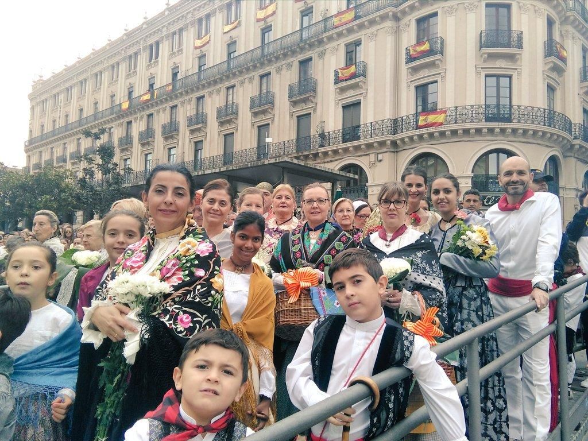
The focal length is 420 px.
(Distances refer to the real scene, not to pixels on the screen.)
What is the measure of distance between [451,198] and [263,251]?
1778mm

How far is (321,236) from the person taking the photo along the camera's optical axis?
3510 millimetres

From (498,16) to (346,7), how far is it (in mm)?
8802

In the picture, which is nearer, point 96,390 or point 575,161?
point 96,390

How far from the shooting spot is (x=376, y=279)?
7.61 ft

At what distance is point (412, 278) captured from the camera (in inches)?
122

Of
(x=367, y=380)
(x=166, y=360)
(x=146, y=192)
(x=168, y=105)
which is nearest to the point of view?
(x=367, y=380)

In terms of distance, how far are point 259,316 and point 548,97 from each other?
76.9ft

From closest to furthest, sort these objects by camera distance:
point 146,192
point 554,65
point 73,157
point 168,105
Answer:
point 146,192 < point 554,65 < point 168,105 < point 73,157

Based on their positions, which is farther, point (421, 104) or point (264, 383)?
point (421, 104)

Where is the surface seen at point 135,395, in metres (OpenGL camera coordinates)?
(-0.79, -0.87, -2.12)

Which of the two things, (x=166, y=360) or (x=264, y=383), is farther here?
(x=264, y=383)

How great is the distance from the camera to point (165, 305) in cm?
213

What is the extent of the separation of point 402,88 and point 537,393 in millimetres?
20761

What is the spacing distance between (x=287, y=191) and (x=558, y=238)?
2.50m

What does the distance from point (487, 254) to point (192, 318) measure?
240 cm

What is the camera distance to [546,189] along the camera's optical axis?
17.7 feet

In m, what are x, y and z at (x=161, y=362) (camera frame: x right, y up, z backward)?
(-0.66, -0.70, -2.10)

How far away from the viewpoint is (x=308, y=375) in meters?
2.24

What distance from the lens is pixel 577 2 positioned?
74.2 ft

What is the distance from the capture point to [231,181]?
62.0ft

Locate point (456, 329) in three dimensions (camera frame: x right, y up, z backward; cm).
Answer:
(133, -89, -347)

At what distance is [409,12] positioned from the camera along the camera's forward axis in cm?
2212
